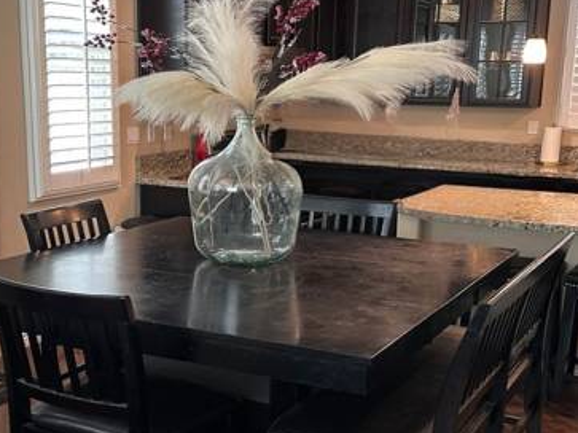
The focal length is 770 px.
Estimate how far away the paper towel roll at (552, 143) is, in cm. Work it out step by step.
Edges: (553, 125), (548, 165)
Physical span ≈ 29.5 cm
Apparent span = sqrt((553 - 548)^2 + (165 - 125)^2) = 40 px
Depth = focal length * physical span / apparent span = 770 * 29.5 / 40 = 567.9 cm
